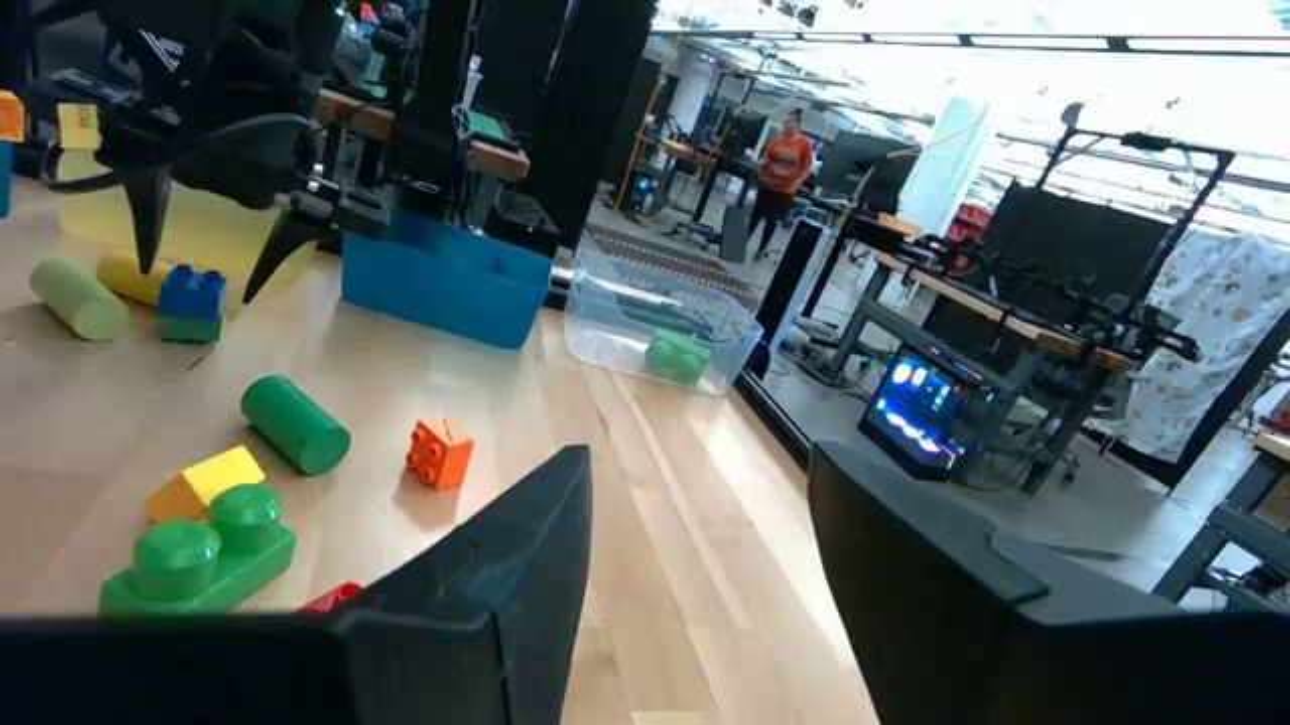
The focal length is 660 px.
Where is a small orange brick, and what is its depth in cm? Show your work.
Position in the image: (436, 454)
Opposite edges: (428, 485), (448, 424)
Size in pixels = √((448 − 428)² + (485 − 424)²) = 64 px
Real size ≈ 3.7 cm
Depth = focal length × real size ÷ size in pixels = 660 × 3.7 ÷ 64 = 38.2 cm
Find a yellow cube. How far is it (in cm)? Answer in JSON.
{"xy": [208, 486], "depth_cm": 27.7}
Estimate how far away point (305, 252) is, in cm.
61.4
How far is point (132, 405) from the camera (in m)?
0.354
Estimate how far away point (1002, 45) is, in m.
4.366
